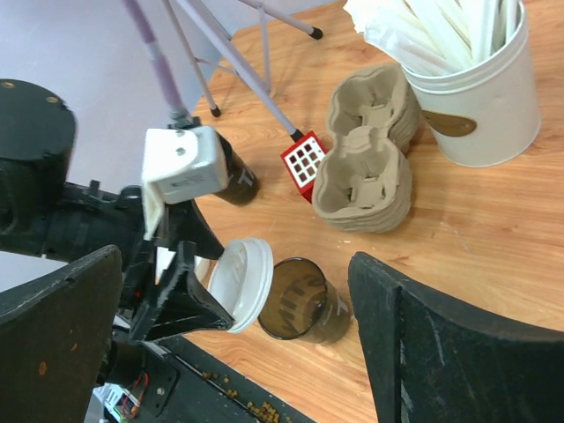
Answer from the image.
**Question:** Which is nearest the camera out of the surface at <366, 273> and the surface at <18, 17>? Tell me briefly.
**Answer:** The surface at <366, 273> is closer to the camera.

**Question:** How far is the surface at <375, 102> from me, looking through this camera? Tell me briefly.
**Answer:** Looks like 52.1 cm.

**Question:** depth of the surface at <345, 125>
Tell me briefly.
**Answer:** Depth: 51.1 cm.

